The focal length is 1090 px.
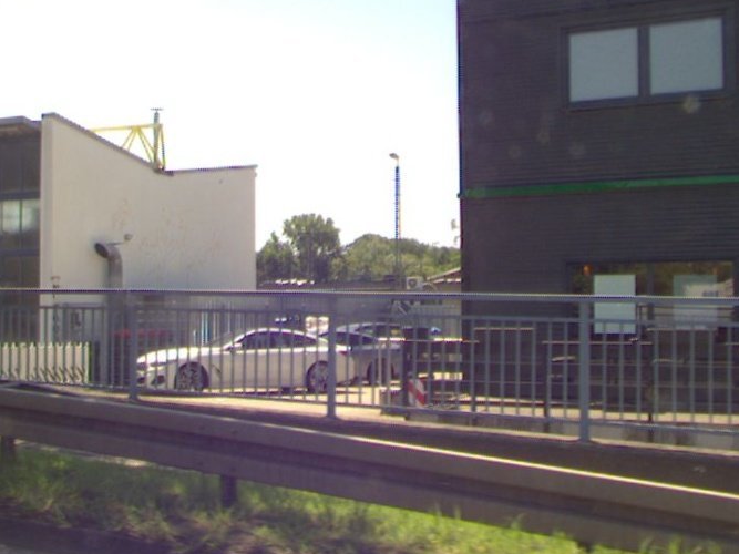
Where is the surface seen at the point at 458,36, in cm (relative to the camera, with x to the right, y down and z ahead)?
(137, -368, 1739)

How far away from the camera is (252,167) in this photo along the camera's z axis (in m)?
35.4

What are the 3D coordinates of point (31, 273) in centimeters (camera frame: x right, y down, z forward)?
(-827, -10, 2604)

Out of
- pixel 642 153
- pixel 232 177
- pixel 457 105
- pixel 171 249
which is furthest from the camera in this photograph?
pixel 232 177

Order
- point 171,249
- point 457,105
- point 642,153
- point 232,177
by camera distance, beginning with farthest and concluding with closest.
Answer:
point 232,177 > point 171,249 > point 457,105 > point 642,153

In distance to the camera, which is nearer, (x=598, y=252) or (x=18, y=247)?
(x=598, y=252)

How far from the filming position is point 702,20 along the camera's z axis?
53.2 ft

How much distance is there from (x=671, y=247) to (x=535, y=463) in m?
8.63

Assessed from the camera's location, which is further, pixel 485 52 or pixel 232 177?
pixel 232 177

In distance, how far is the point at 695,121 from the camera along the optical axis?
1609 centimetres

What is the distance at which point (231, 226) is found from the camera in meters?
34.1

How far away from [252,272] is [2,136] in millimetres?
10960

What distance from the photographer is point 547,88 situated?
55.4ft

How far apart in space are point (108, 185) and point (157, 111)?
4355 millimetres

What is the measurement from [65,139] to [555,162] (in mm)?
13936

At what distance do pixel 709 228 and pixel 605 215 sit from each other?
4.86ft

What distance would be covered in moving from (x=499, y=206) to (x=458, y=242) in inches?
34.9

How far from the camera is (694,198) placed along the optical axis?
16.1 meters

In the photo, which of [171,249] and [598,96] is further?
[171,249]

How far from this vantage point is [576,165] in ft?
54.9

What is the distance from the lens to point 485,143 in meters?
17.2

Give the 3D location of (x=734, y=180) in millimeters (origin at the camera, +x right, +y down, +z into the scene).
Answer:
(5111, -1327, 15808)

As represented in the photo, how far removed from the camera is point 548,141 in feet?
55.4
